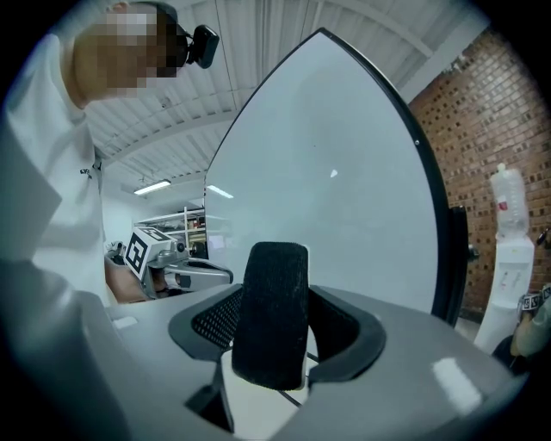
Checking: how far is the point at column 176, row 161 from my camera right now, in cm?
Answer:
Roughly 259.2 centimeters from the viewpoint.
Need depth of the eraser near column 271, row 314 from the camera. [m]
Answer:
About 0.081 meters from the camera.
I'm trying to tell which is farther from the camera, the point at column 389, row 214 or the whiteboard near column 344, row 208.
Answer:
The whiteboard near column 344, row 208 is further away.
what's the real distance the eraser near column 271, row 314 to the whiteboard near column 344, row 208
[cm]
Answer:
I get 19.1 centimeters.
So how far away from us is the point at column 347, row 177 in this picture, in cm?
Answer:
19.7 centimeters or so.
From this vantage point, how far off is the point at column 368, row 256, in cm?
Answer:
It's about 17.5 centimeters away.
